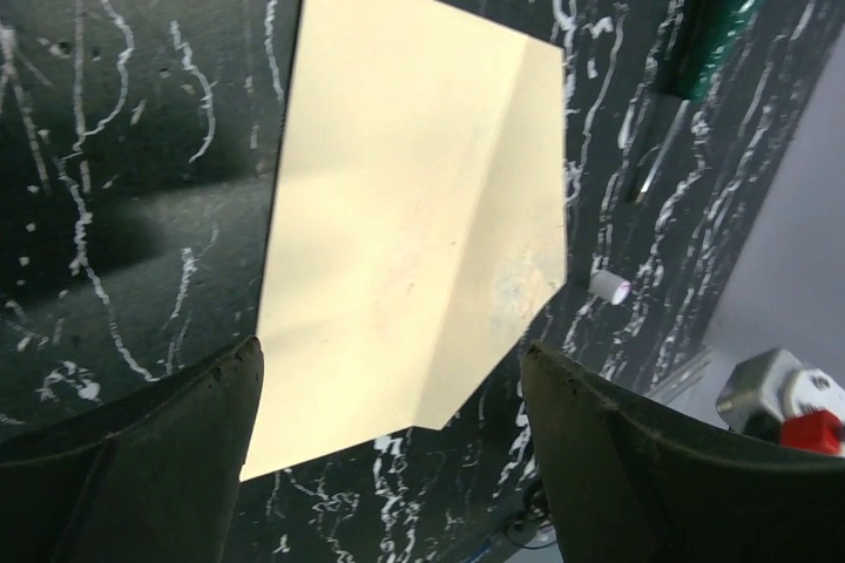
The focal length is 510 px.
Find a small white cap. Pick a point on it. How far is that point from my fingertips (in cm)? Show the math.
Where the fingertips would meet: at (389, 346), depth ≈ 14.9 cm
Small white cap: at (609, 286), depth ≈ 37.4 cm
Ahead = object depth - fingertip depth = 37.4 - 14.9 = 22.5 cm
Right of the fingertips ≈ 15.9 cm
Down from the fingertips ≈ -1.7 cm
Total distance = √(ahead² + right² + down²) = √(22.5² + 15.9² + (-1.7)²) = 27.6 cm
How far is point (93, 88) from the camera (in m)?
0.137
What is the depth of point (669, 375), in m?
0.649
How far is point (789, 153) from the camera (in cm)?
54.7
